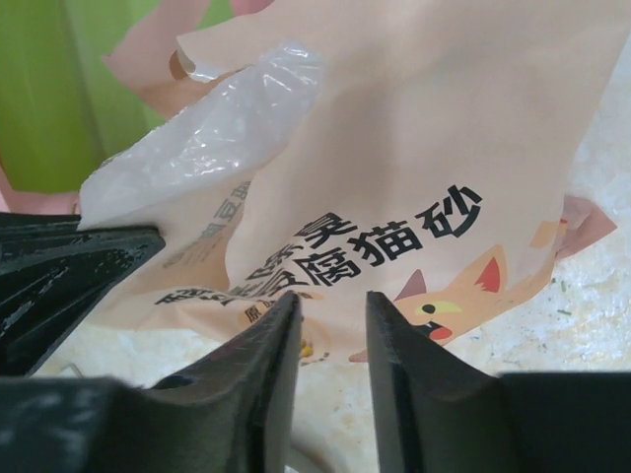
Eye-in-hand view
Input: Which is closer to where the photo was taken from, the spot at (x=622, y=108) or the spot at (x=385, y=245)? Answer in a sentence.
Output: That would be the spot at (x=385, y=245).
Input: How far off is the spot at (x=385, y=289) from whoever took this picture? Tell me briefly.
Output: 19.6 centimeters, roughly.
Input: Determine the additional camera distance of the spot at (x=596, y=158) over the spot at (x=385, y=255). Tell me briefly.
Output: 12.7 centimeters farther.
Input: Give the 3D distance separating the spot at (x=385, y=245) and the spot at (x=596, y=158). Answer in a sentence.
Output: I'd say 23.3 centimeters.
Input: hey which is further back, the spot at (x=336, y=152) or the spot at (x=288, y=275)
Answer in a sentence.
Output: The spot at (x=288, y=275) is farther.
